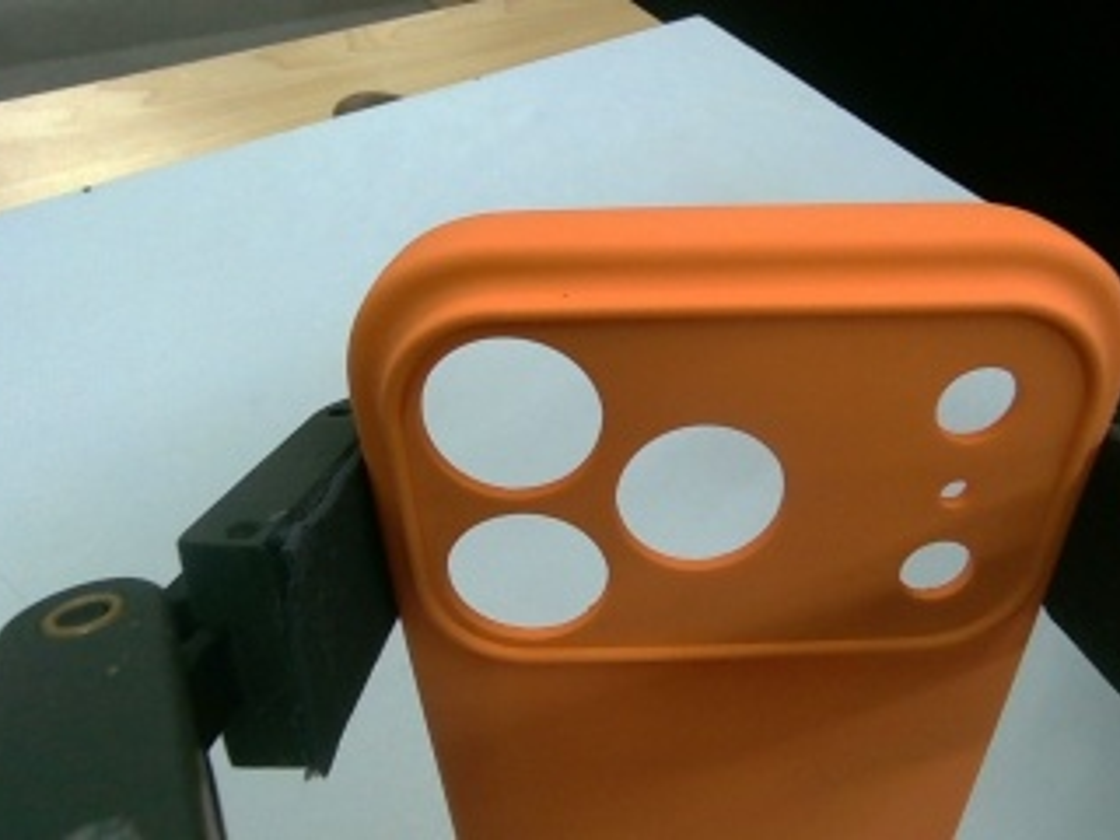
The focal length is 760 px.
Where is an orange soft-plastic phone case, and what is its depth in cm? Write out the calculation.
Location: (764, 691)
Edge pixels: (383, 521), (1069, 521)
Size in the image = 1069 - 383 = 686 px
Actual size ≈ 6.7 cm
Depth = focal length × actual size / size in the image = 760 × 6.7 / 686 = 7.4 cm
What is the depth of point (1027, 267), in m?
0.060
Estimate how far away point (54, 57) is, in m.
1.415
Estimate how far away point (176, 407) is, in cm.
25.3
